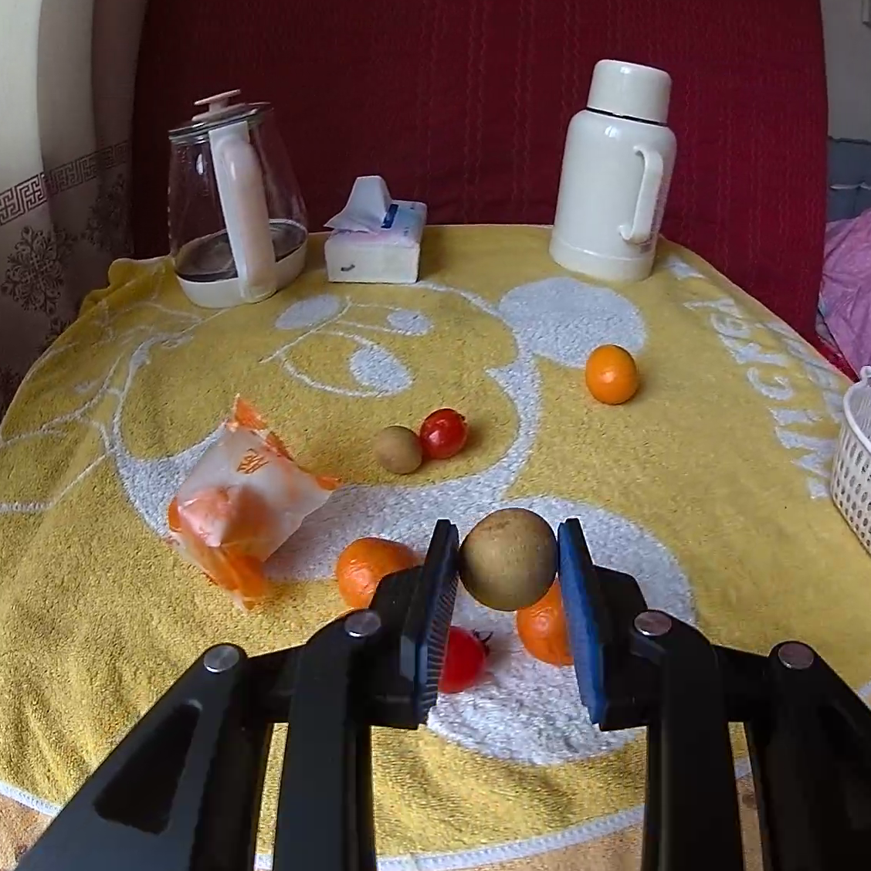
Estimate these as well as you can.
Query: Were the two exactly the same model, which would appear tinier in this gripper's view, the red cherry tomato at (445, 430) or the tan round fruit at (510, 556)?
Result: the red cherry tomato
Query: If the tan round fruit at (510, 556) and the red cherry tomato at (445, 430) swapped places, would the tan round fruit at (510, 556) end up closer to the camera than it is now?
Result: no
